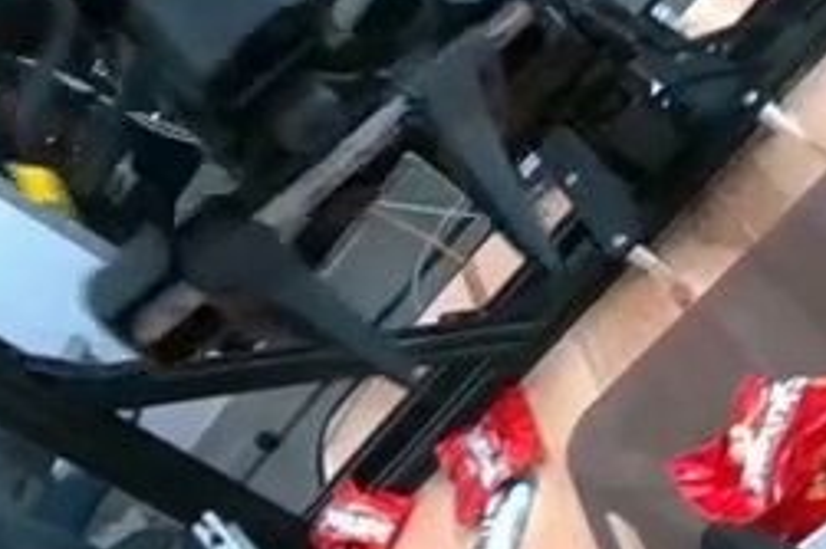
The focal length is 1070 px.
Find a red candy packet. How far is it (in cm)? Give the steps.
Pixel: (357, 524)
Edge pixels: (323, 509), (394, 544)
Apparent span = √((394 - 323)² + (544 - 509)²) = 79 px
Real span ≈ 5.4 cm
Distance from the camera = focal length × real span / apparent span = 1070 × 5.4 / 79 = 73.1 cm
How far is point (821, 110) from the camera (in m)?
0.581
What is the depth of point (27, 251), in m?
3.627
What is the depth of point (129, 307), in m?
0.338
